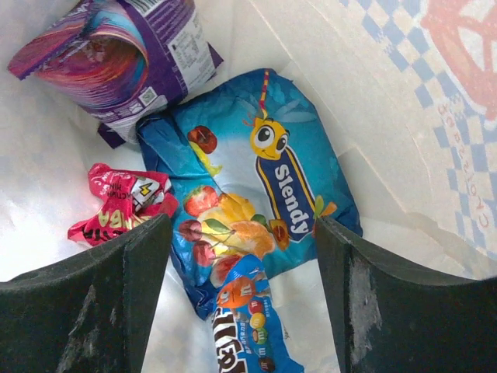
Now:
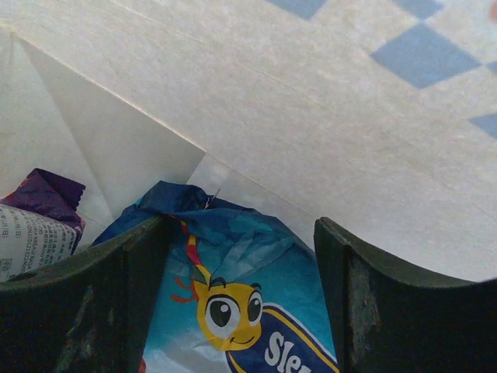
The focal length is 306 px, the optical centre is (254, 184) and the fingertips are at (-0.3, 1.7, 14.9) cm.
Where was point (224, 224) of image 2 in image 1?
[287, 89]
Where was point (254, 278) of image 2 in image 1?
[288, 126]
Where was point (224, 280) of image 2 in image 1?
[273, 119]
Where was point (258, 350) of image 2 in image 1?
[273, 165]
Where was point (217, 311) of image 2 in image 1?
[262, 133]
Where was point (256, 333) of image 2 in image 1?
[276, 157]
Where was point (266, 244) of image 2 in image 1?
[302, 111]
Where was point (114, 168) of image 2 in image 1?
[240, 52]
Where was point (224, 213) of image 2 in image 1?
[290, 86]
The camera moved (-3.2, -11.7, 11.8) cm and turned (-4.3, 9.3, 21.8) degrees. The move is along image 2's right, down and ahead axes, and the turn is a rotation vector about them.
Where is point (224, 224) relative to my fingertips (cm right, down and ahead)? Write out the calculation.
Same point in image 1: (287, 89)
Lens distortion: small
Corrected for the turn = (287, 89) rotated by (4.3, -9.3, -21.8) degrees = (195, 67)
Shift in y = 67 - 224 = -157 px
Pixels from centre = 67 - 184 = -117 px
Depth = (focal length * move down - pixels from centre * move ahead) / shift = (306 * (-11.7) - (-117) * 11.8) / (-157) = (-3580.2 - (-1380.6)) / (-157) = -2199.6 / (-157) = 14.0 cm
Right of the camera = (x - centre x) * depth / focal length = (224 - 254) * 14.0 / 306 = -1.4 cm
Down from the camera = (y - centre y) * depth / focal length = (224 - 184) * 14.0 / 306 = 1.8 cm
From the fingertips = (right, down, depth) - fingertips = (-1.4, 1.8, 14.0) - (-0.3, 1.7, 14.9) = (-1.1, 0.1, -0.9) cm
Between the fingers? yes
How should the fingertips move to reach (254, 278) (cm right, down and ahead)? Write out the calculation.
Same point in image 1: (288, 126)
Lens distortion: small
Corrected for the turn = (288, 126) rotated by (4.3, -9.3, -21.8) degrees = (211, 103)
Shift in y = 103 - 278 = -175 px
Pixels from centre = 103 - 184 = -81 px
Depth = (focal length * move down - pixels from centre * move ahead) / shift = (306 * (-11.7) - (-81) * 11.8) / (-175) = (-3580.2 - (-955.8)) / (-175) = -2624.4 / (-175) = 15.0 cm
Right of the camera = (x - centre x) * depth / focal length = (254 - 254) * 15.0 / 306 = 0.0 cm
Down from the camera = (y - centre y) * depth / focal length = (278 - 184) * 15.0 / 306 = 4.6 cm
From the fingertips = (right, down, depth) - fingertips = (0.0, 4.6, 15.0) - (-0.3, 1.7, 14.9) = (0.3, 2.9, 0.1) cm
Between the fingers? no
